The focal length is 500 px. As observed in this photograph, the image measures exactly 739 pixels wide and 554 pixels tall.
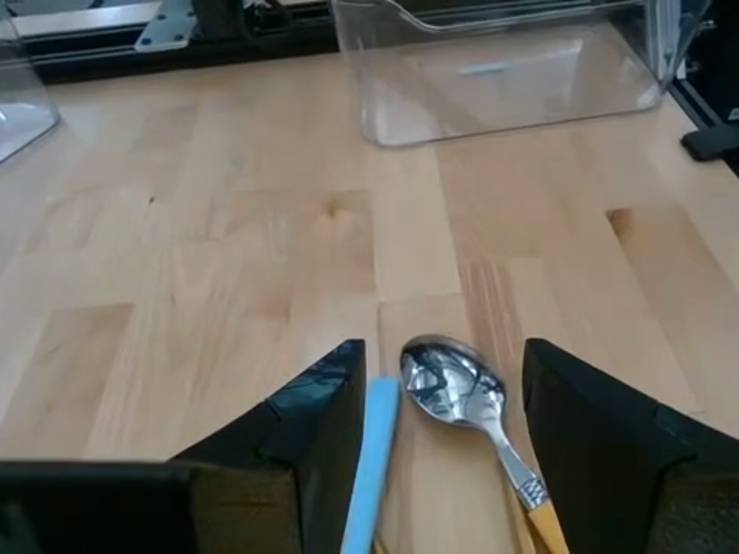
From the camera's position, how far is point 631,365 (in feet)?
0.74

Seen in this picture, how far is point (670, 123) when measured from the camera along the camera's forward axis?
34.5 centimetres

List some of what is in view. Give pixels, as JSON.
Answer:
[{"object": "light blue handle", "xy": [367, 453]}]

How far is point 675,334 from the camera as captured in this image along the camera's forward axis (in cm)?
23.4

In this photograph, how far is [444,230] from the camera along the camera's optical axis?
0.990ft

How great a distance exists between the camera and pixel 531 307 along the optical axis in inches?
10.08

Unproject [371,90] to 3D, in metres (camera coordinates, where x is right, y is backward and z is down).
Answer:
(0.002, -0.352, -0.132)

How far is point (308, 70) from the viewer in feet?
1.51

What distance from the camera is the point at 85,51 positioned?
19.58 inches

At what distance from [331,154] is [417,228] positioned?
0.10 metres

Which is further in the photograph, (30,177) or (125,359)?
(30,177)

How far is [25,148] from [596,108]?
461mm

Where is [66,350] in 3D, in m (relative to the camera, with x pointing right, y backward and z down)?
(-0.164, -0.277, 0.040)

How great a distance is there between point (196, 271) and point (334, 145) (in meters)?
0.14

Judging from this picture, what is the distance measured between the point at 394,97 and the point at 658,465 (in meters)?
0.35

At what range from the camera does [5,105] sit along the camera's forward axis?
424 millimetres

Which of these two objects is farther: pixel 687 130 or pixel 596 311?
pixel 687 130

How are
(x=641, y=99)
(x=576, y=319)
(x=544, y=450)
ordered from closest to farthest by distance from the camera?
1. (x=544, y=450)
2. (x=576, y=319)
3. (x=641, y=99)
